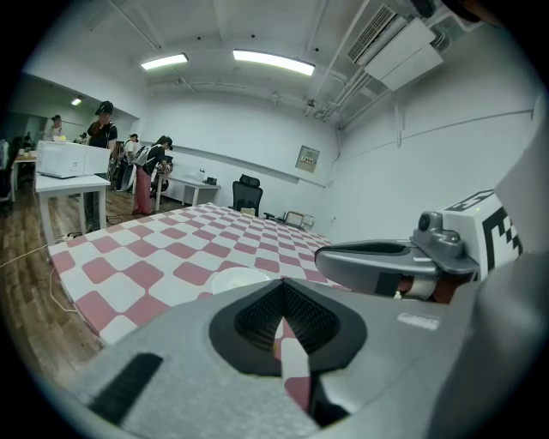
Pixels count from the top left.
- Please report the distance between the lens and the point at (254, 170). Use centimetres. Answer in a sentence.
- Seen from the camera, the point at (254, 170) lies at a depth of 289 centimetres.
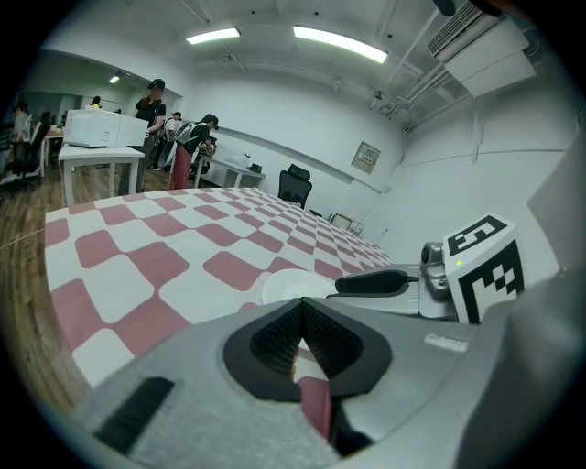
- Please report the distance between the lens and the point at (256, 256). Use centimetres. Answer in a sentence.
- Seen from the camera, the point at (256, 256) lies at a depth of 27 centimetres.
